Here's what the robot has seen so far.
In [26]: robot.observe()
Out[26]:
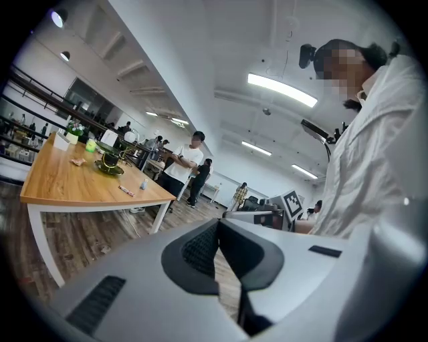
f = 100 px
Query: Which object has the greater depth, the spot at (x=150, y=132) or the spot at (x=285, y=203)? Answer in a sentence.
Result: The spot at (x=150, y=132) is more distant.
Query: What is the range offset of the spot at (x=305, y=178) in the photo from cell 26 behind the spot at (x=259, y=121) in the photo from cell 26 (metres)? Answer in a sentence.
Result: I'd say 1.1 metres.
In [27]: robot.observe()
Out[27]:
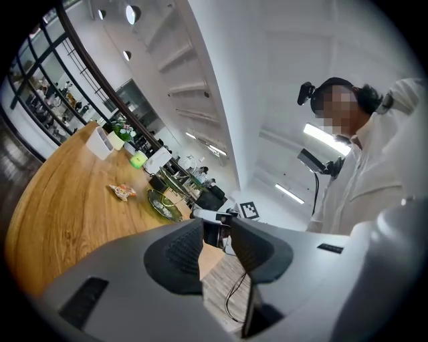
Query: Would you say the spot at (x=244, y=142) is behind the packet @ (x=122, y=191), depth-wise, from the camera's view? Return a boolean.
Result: true
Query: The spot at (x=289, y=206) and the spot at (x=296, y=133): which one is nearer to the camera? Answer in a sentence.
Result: It looks like the spot at (x=296, y=133) is nearer.
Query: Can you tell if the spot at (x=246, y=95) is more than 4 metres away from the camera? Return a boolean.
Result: false
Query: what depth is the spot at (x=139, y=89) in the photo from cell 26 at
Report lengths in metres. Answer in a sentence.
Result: It's roughly 3.7 metres from the lens.
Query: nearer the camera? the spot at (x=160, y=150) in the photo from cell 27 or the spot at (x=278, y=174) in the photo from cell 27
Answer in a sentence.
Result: The spot at (x=160, y=150) in the photo from cell 27 is closer.
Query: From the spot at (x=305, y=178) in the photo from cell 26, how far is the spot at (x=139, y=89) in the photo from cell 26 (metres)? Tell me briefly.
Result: 9.9 metres or so.
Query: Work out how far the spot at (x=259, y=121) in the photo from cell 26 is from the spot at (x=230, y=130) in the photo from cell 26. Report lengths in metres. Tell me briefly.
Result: Just about 1.6 metres.
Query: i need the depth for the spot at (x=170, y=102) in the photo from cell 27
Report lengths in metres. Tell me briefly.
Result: 4.9 metres.
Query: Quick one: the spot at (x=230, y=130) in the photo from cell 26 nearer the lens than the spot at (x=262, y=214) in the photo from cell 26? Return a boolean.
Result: false
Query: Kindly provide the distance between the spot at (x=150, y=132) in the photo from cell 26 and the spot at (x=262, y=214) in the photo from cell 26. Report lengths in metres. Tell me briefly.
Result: approx 7.3 metres
